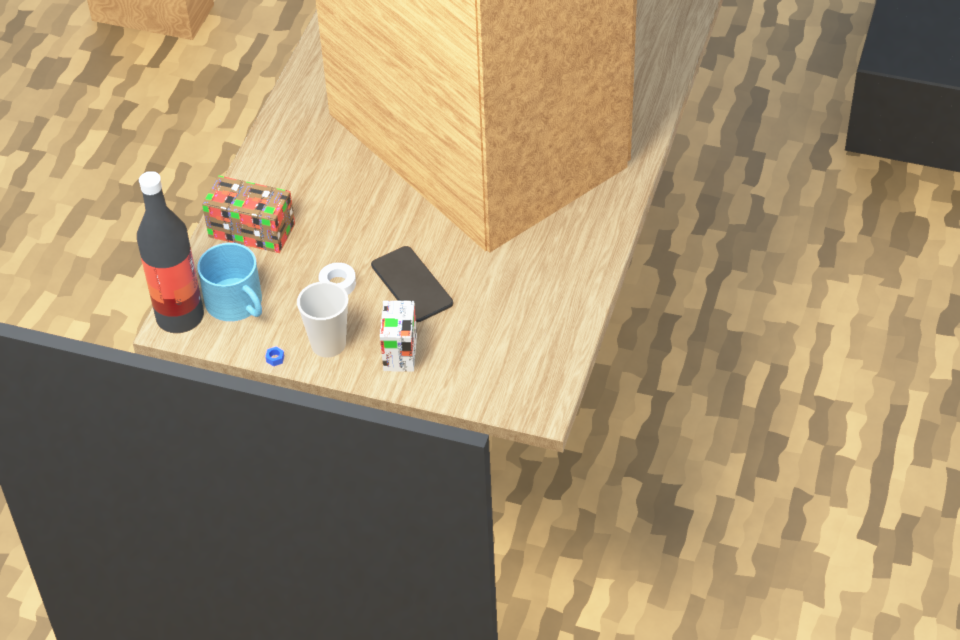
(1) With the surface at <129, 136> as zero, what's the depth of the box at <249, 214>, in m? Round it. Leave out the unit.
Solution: -1.2
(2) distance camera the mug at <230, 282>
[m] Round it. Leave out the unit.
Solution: 3.1
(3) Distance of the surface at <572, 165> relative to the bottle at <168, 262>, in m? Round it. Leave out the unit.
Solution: 0.7
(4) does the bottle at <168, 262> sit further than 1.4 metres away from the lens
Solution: yes
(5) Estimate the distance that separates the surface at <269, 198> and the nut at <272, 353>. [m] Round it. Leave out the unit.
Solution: 0.3
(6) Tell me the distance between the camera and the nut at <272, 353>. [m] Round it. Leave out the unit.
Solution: 3.0
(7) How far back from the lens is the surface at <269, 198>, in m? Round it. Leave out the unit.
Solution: 3.2
